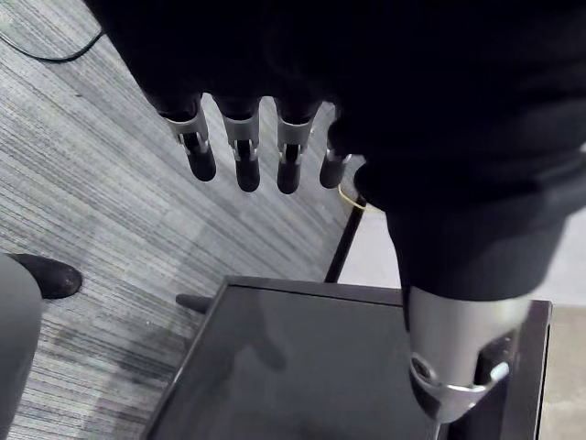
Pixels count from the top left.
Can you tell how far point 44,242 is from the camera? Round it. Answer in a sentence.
The z-distance from the camera to point 44,242 is 48 centimetres.
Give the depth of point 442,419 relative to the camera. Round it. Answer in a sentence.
Relative to the camera, point 442,419 sits at a depth of 9 centimetres.
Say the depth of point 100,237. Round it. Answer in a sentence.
Relative to the camera, point 100,237 sits at a depth of 53 centimetres.
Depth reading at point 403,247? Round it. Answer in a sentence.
The picture puts point 403,247 at a depth of 7 centimetres.
